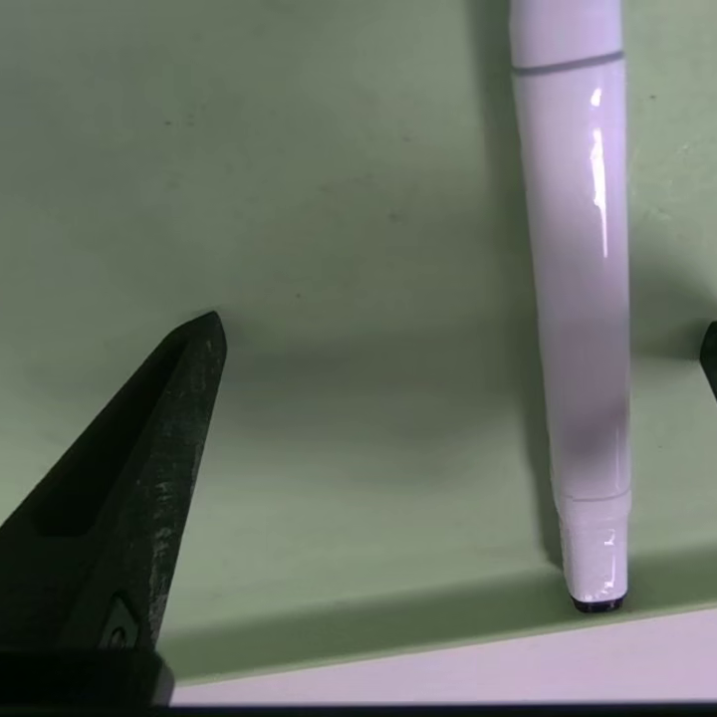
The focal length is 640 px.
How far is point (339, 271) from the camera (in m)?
0.12
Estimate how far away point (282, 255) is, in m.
0.12
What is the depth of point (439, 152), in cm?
10.9
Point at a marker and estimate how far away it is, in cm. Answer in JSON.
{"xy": [578, 299], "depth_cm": 10.4}
